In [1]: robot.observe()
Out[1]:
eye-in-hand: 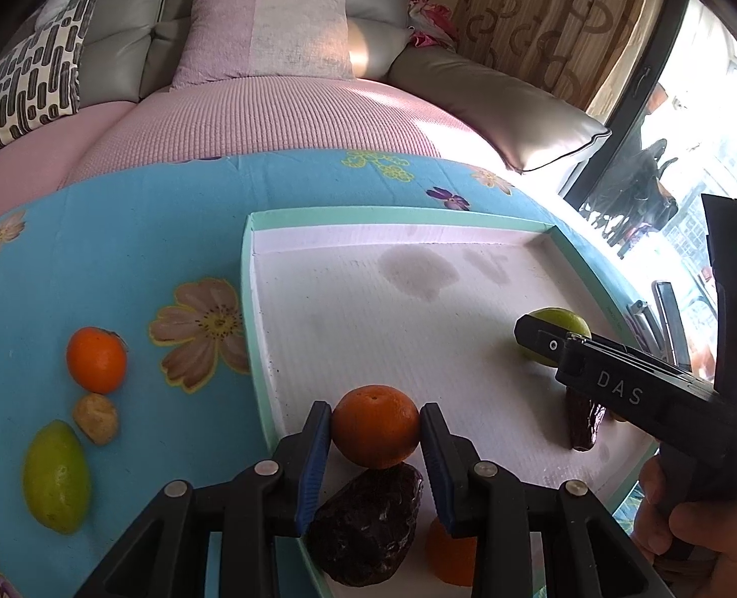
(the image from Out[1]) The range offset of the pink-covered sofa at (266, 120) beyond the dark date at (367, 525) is 10 inches.
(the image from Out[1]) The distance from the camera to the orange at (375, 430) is 4 inches.
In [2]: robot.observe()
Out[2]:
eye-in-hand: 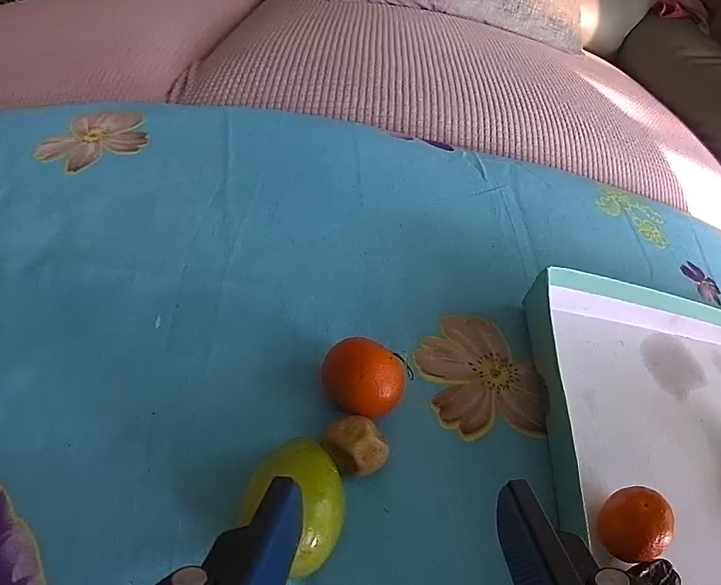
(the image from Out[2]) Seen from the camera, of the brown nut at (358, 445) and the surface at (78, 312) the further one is the surface at (78, 312).
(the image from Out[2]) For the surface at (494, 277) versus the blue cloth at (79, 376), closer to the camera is the blue cloth at (79, 376).
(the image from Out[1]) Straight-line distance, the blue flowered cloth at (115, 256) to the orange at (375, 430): 8 inches.
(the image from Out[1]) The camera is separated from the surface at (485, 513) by 2 inches.
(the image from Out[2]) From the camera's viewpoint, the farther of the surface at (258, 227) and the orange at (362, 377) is the surface at (258, 227).
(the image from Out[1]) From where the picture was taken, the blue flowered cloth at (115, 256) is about 6 inches away.
